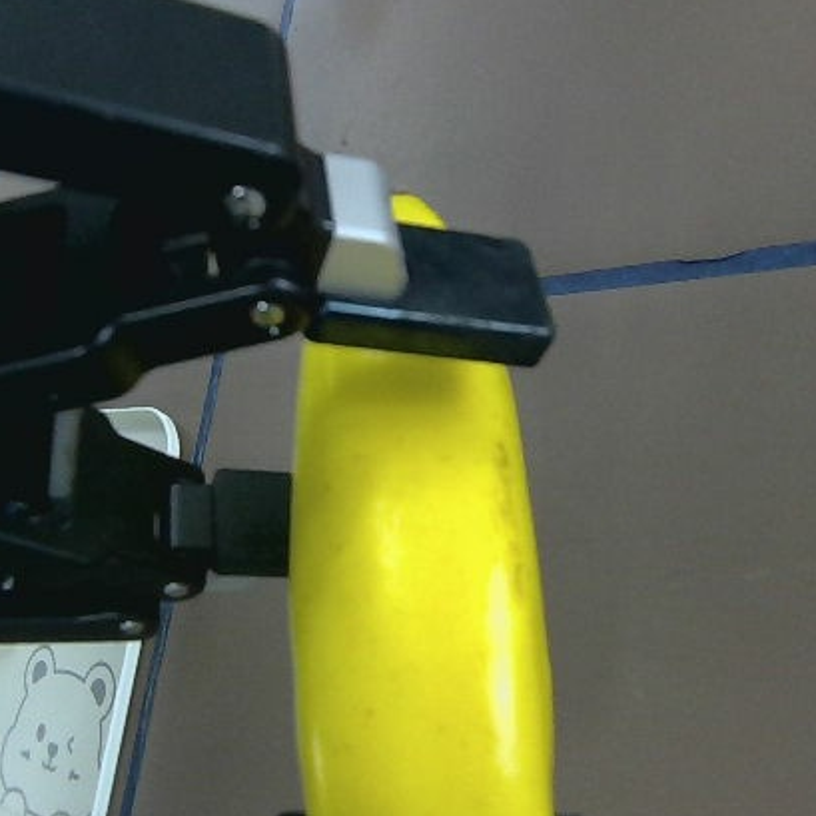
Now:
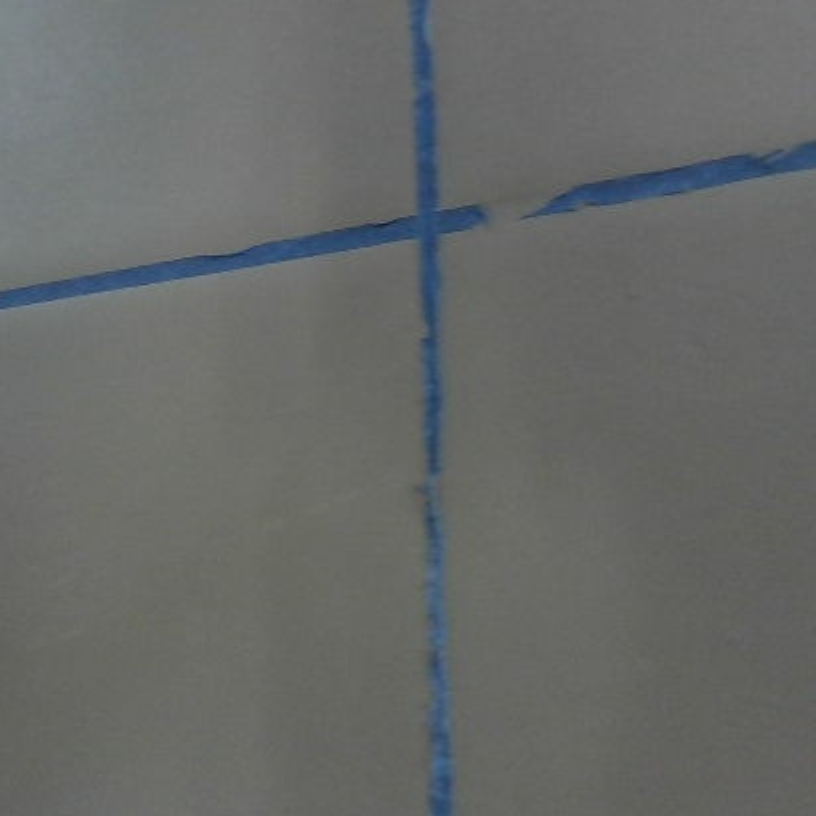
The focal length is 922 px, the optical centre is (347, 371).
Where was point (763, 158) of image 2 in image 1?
out of view
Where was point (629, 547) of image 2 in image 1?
out of view
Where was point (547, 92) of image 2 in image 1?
out of view
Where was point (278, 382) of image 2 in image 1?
[771, 405]
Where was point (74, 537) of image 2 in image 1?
hidden
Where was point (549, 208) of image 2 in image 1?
out of view
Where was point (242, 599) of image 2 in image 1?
[705, 657]
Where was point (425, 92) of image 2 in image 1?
out of view
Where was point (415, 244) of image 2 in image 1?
out of view
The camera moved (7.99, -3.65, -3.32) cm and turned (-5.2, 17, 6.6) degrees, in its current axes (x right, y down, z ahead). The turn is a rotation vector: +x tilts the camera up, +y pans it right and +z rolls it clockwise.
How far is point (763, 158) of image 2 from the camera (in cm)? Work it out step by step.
In image 1: out of view, so can't triangulate
Depth ≈ 33.1 cm
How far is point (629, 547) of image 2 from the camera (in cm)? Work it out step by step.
In image 1: out of view, so can't triangulate
Depth ≈ 33.2 cm
